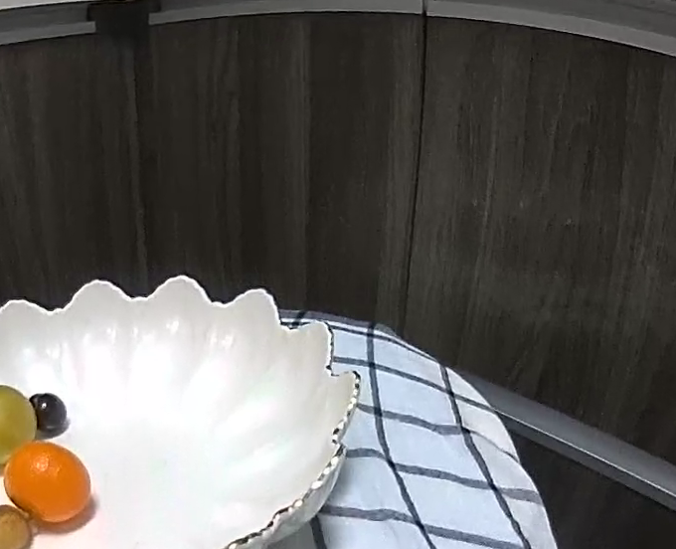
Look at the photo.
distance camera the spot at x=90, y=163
~68.8 cm
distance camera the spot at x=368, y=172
~55.0 cm
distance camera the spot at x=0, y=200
~59.9 cm
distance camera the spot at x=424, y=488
~32.5 cm
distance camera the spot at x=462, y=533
~29.1 cm
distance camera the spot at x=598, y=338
~45.9 cm
